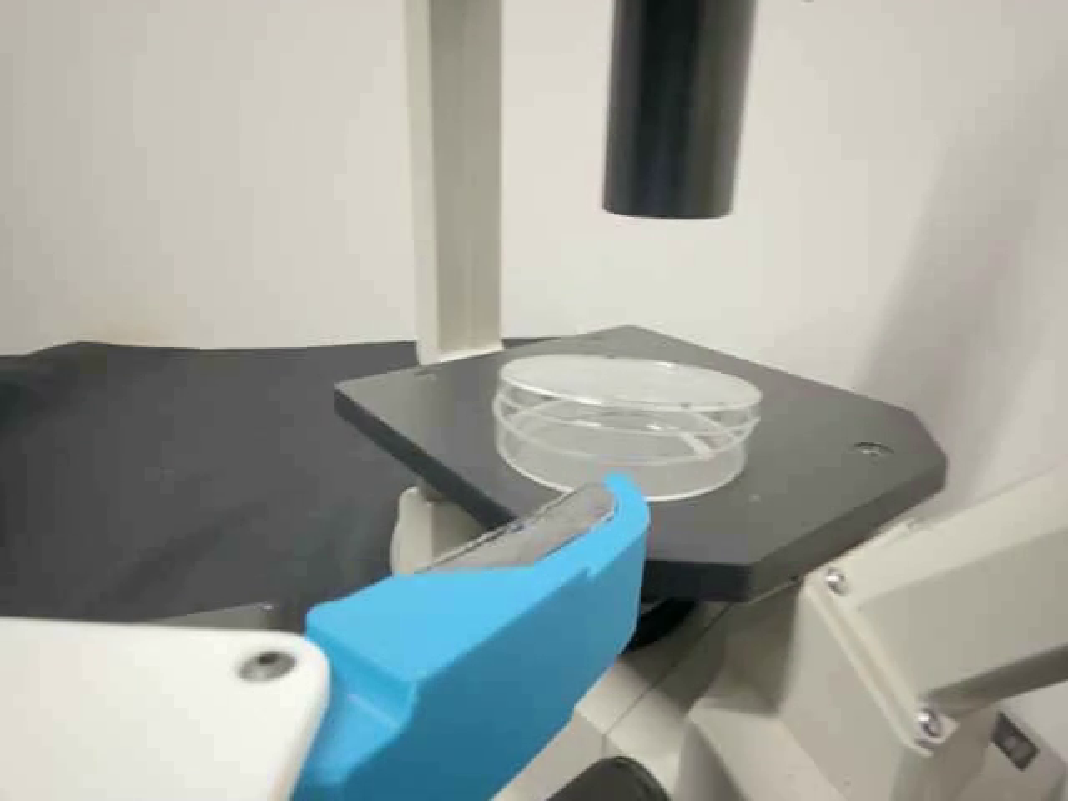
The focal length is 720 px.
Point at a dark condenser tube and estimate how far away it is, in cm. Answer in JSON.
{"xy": [680, 50], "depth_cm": 22.3}
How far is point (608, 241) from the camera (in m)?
0.890
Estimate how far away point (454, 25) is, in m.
0.333
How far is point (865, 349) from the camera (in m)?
0.425
